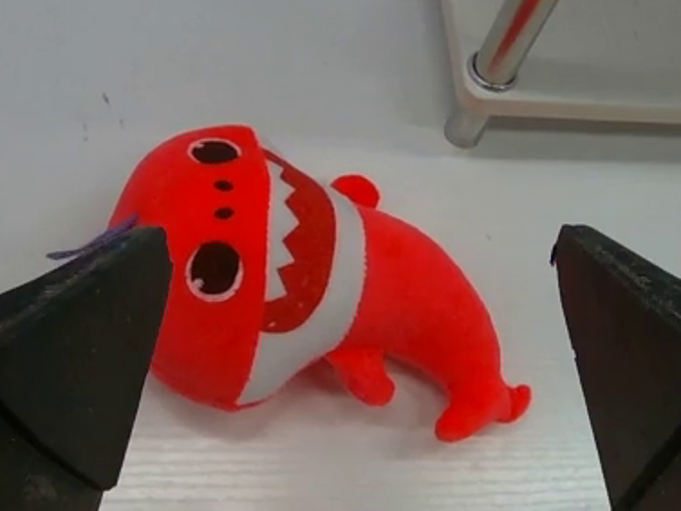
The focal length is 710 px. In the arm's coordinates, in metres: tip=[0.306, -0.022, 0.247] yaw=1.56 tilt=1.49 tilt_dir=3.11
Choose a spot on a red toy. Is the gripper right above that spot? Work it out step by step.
Red toy: pixel (295, 275)
Where the gripper would land: (288, 462)
Offset right in the picture ≈ -0.007 m
Offset up in the picture ≈ 0.059 m
Picture right, in the arm's axes = (cos(yaw), sin(yaw)) = (cos(1.56), sin(1.56)) = (0.011, 1.000)
Picture up, in the arm's axes = (-sin(yaw), cos(yaw)) = (-1.000, 0.011)
Move = offset right * picture right + offset up * picture up = -0.007 * (0.011, 1.000) + 0.059 * (-1.000, 0.011) = (-0.059, -0.006) m
New position = tip + move = (0.306, -0.022) + (-0.059, -0.006) = (0.247, -0.028) m
Distance to move = sqrt((-0.059)^2 + (-0.006)^2) = 0.059 m
Lined up (within 0.02 m)? 0.059 >= 0.02, so no
